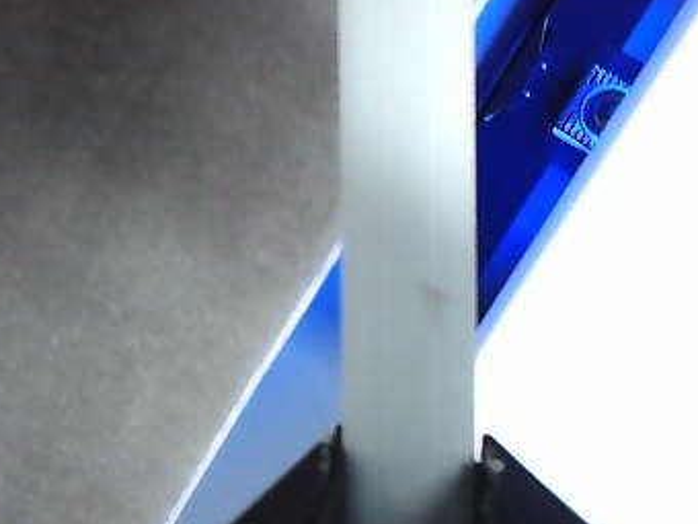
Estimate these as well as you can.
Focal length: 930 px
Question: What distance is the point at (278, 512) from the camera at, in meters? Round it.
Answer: I'd estimate 0.11 m.

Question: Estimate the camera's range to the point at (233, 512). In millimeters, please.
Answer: It's 279 mm away.

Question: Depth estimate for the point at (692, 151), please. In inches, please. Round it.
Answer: Roughly 10 in from the viewpoint.

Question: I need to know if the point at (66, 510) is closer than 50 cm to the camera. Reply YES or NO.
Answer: YES.

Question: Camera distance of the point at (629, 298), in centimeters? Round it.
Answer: I'd estimate 26 cm.

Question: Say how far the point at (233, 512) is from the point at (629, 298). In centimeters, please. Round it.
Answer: The distance is about 13 cm.

